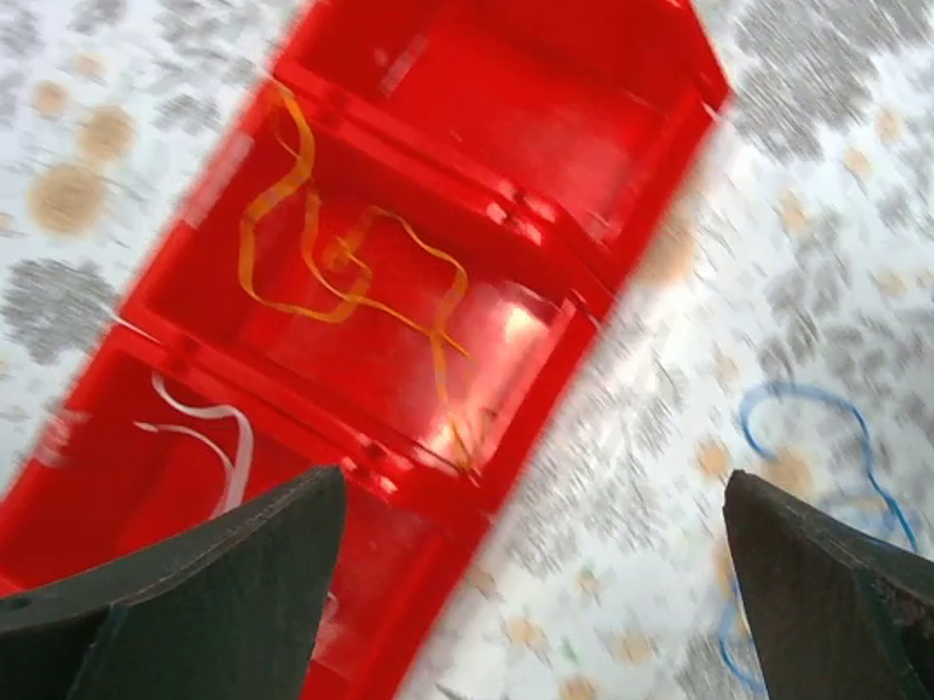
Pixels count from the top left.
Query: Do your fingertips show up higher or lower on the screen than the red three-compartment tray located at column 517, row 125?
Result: lower
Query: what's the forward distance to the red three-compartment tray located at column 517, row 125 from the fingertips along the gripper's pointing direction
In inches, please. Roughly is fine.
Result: 10
